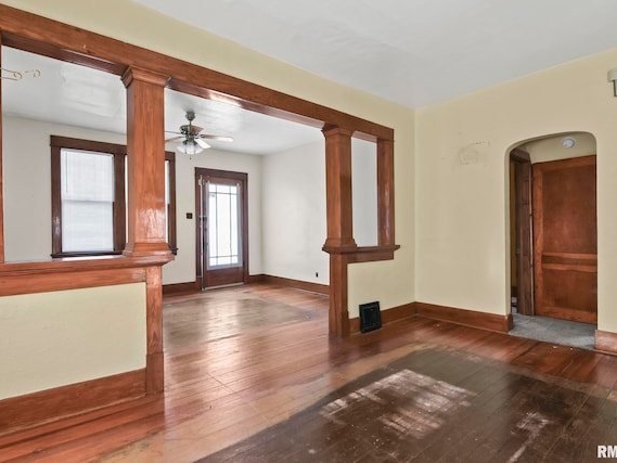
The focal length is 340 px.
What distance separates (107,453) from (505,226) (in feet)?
13.7

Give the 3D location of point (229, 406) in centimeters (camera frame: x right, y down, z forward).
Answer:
(-54, 119, 230)

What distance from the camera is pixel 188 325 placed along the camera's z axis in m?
4.24

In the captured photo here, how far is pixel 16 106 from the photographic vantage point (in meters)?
4.43

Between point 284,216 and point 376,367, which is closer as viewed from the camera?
point 376,367

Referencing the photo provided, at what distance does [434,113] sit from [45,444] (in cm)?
497

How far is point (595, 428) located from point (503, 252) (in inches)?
85.9

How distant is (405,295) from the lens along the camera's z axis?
4.59 metres

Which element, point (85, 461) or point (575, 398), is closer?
point (85, 461)

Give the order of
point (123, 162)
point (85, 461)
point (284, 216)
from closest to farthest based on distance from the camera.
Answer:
point (85, 461) < point (123, 162) < point (284, 216)

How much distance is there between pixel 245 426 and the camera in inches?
80.7

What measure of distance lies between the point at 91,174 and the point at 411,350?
5.48m

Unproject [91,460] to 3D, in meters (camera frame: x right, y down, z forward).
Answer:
(-1.13, 1.19, 1.75)

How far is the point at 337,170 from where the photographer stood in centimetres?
384

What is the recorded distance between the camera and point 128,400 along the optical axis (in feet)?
7.53

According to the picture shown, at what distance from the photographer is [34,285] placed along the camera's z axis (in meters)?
2.02

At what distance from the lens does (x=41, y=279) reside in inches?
80.3

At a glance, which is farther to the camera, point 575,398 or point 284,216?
point 284,216

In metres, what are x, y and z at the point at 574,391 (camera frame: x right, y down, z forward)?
(1.91, 1.16, 2.48)

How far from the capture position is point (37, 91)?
3926 mm

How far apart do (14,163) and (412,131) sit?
5707mm

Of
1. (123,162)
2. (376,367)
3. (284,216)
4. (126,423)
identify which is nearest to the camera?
(126,423)

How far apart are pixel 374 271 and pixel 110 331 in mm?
2881
